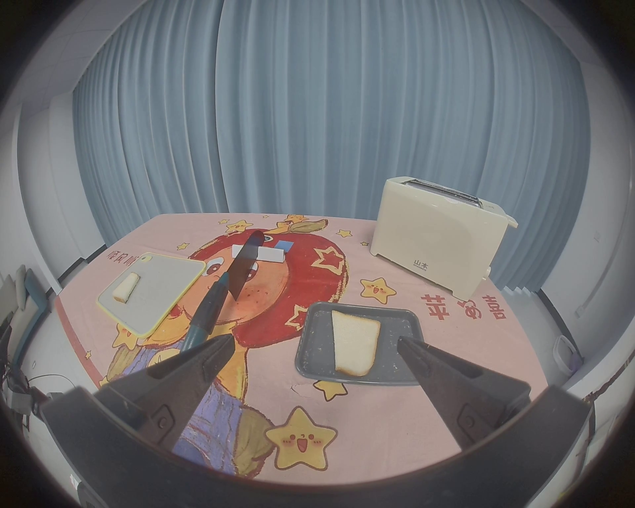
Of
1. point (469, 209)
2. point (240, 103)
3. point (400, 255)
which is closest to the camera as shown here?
point (469, 209)

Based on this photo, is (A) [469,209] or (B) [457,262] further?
(B) [457,262]

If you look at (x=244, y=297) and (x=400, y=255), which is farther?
(x=400, y=255)

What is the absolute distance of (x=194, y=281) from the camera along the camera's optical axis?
0.28 metres

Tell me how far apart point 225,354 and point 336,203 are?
3.292 feet

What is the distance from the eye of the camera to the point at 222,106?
2.340 ft

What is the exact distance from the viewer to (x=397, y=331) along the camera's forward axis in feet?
0.69

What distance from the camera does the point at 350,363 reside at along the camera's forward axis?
6.70 inches

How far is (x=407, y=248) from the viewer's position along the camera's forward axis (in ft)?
0.97

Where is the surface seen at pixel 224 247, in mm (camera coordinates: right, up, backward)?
(-225, 17, -388)

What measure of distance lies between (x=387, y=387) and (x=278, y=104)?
115.2 centimetres

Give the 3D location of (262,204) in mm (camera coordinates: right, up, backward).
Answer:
(-358, 321, -1070)

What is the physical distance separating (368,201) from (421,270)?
770 mm

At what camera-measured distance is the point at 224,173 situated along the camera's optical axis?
3.051 feet

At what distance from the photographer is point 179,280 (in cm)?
28.2

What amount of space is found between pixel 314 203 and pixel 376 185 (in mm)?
381

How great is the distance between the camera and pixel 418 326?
0.20m
